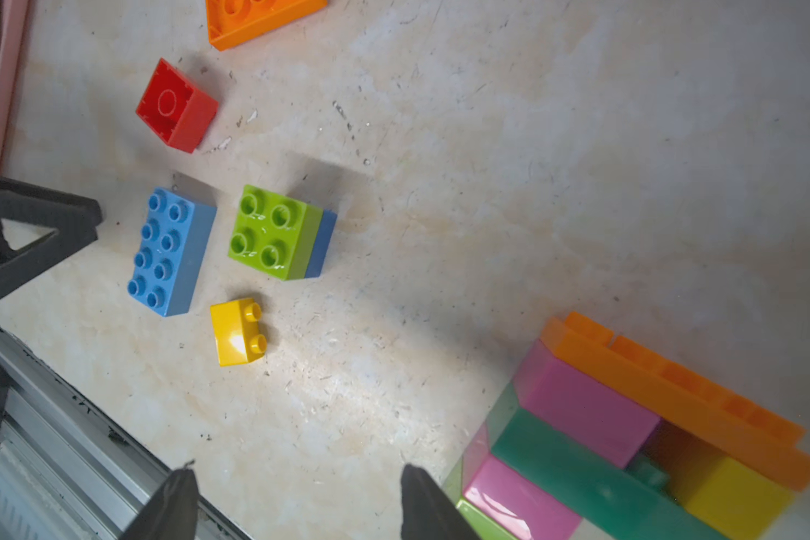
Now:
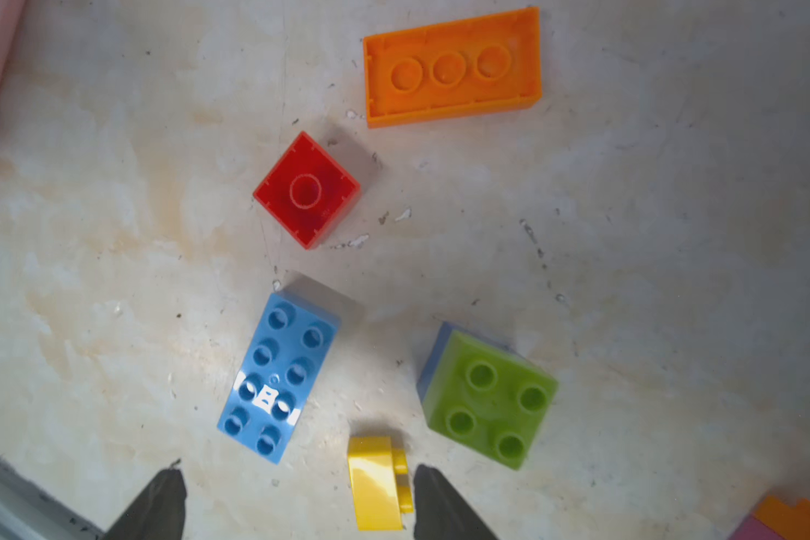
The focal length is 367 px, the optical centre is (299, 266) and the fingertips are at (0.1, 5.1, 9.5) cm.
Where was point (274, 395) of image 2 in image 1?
[158, 262]
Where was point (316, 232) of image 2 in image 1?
[172, 131]
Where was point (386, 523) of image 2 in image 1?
[237, 358]
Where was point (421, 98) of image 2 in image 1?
[247, 17]
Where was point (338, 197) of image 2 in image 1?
[185, 101]
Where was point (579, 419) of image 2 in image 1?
[389, 265]
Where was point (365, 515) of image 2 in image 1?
[223, 353]
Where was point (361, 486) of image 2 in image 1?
[218, 331]
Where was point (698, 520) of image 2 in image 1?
[493, 347]
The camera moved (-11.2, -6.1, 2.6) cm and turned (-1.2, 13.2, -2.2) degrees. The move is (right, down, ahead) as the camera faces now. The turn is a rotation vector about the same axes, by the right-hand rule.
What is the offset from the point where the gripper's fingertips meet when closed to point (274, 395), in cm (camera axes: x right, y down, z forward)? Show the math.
Match in image 1: (158, 262)
Lens distortion: small
Corrected for the turn = (158, 262) rotated by (1.2, -13.2, 2.2) degrees = (50, 245)
Disparity in x = 50 − 274 = -224 px
Pixels from centre = 50 − 299 = -249 px
Depth = (focal length × move right − pixels from centre × move ahead) ÷ disparity = (367 × (-11.2) − (-249) × 2.6) ÷ (-224) = (-4110.4 − (-647.4)) ÷ (-224) = -3463 ÷ (-224) = 15.5 cm
Right of the camera ≈ -1.1 cm
Down from the camera ≈ 5.0 cm
Offset = (right, down, depth) − fingertips = (-1.1, 5.0, 15.5) − (0.1, 5.1, 9.5) = (-1.2, -0.1, 6.0) cm
Is that point where the fingertips would close? no
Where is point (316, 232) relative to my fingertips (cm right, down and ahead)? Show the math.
Match in image 1: (172, 131)
Lens distortion: small
Corrected for the turn = (172, 131) rotated by (1.2, -13.2, 2.2) degrees = (72, 99)
Disparity in x = 72 − 316 = -244 px
Pixels from centre = 72 − 299 = -227 px
Depth = (focal length × move right − pixels from centre × move ahead) ÷ disparity = (367 × (-11.2) − (-227) × 2.6) ÷ (-244) = (-4110.4 − (-590.2)) ÷ (-244) = -3520.2 ÷ (-244) = 14.4 cm
Right of the camera = (x − centre x) × depth ÷ focal length = (316 − 299) × 14.4 ÷ 367 = 0.7 cm
Down from the camera = (y − centre y) × depth ÷ focal length = (232 − 266) × 14.4 ÷ 367 = -1.3 cm
Offset = (right, down, depth) − fingertips = (0.7, -1.3, 14.4) − (0.1, 5.1, 9.5) = (0.6, -6.4, 4.9) cm
Is that point where the fingertips would close? no
